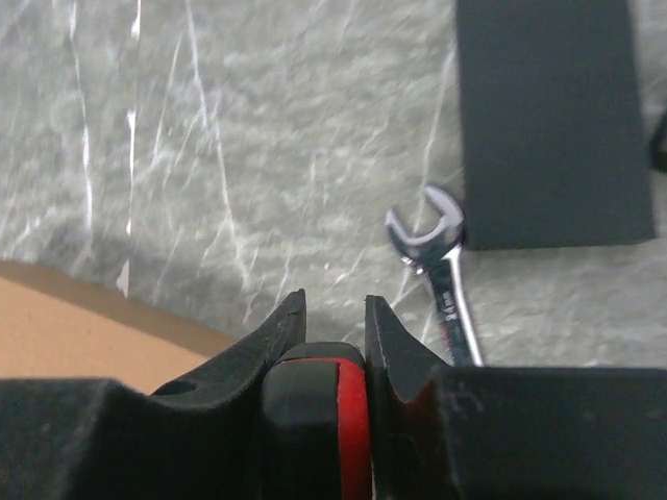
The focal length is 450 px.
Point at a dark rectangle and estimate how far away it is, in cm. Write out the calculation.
Pixel: (556, 160)
Edge pixels: (461, 125), (640, 117)
Span in the image = sqrt((640 - 461)**2 + (125 - 117)**2) = 179 px
Physical span ~ 9.8 cm
Depth = focal length * physical span / span in the image = 450 * 9.8 / 179 = 24.6 cm
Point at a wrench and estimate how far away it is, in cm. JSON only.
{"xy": [430, 250], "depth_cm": 27.9}
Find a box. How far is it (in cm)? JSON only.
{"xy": [19, 322], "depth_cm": 25.9}
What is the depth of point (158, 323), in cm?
27.5
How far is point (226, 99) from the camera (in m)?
0.325
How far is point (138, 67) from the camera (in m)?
0.343
